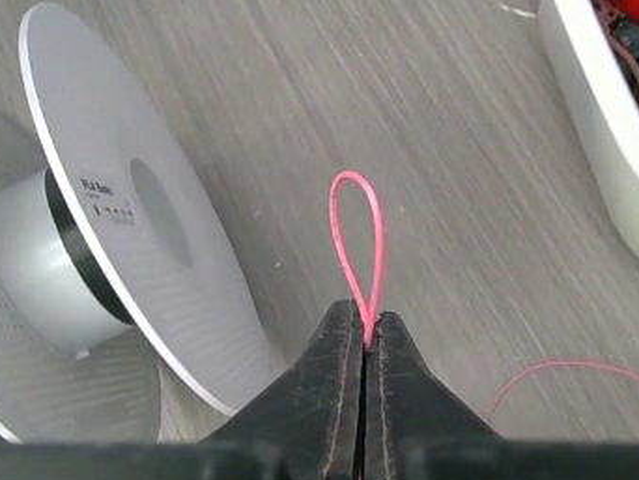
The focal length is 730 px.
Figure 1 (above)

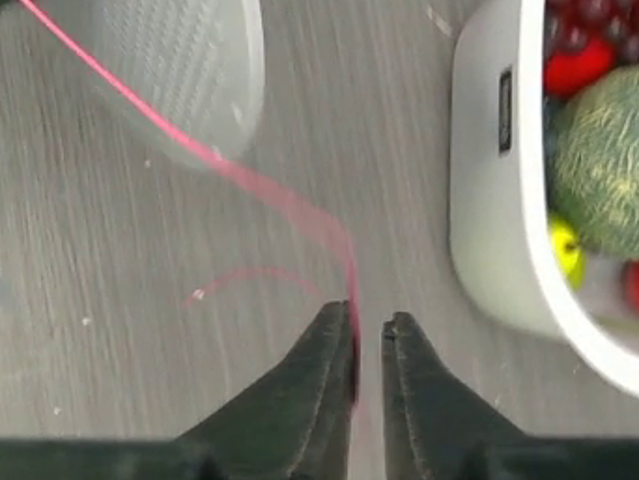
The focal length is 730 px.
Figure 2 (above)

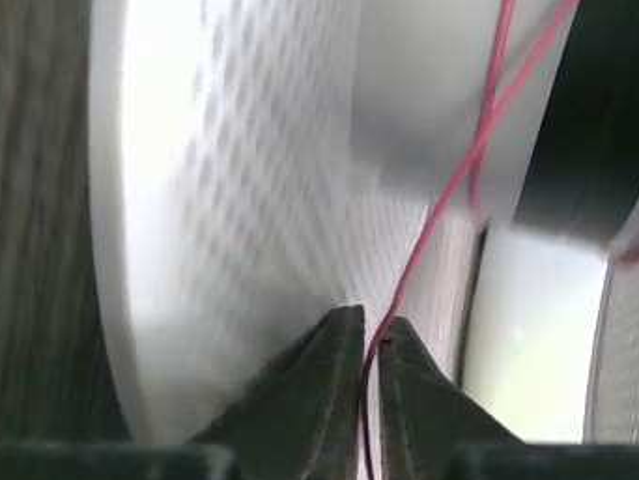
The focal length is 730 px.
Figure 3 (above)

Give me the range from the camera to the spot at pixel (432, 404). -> 9.2 cm, roughly.
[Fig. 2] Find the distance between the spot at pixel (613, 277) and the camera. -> Looks like 49.9 cm.
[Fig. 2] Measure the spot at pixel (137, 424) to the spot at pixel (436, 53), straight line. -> Approximately 29.8 cm.
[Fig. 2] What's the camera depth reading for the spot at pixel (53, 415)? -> About 40.5 cm.
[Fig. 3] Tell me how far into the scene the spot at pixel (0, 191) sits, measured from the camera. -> Roughly 9.1 cm from the viewpoint.
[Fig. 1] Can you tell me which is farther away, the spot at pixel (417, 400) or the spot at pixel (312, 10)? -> The spot at pixel (312, 10) is the farther one.
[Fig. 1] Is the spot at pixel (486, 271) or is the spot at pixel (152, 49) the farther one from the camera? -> The spot at pixel (152, 49) lies farther out.
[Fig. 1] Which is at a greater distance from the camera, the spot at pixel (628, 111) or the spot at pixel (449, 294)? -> The spot at pixel (449, 294), by depth.
